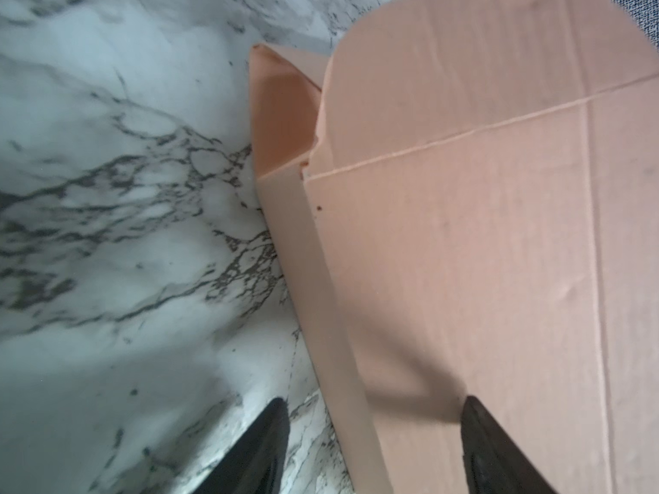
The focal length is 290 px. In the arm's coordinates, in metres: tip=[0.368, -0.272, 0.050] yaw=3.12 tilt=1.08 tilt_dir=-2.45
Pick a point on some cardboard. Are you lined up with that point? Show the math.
Cardboard: pixel (517, 190)
Spot straight below the gripper: (370, 409)
Error right in the image ≈ 0.001 m
Error up in the image ≈ 0.061 m
Image right, in the arm's axes = (cos(yaw), sin(yaw)) = (cos(3.12), sin(3.12)) = (-1.000, 0.022)
Image up, in the arm's axes = (-sin(yaw), cos(yaw)) = (-0.022, -1.000)
Move = error right × image right + error up × image up = 0.001 × (-1.000, 0.022) + 0.061 × (-0.022, -1.000) = (-0.002, -0.061) m
Target = tip + move = (0.368, -0.272) + (-0.002, -0.061) = (0.366, -0.333) m
Distance to move = √((-0.002)² + (-0.061)²) = 0.061 m
Lined up (within 0.02 m)? 0.061 ≥ 0.02, so no
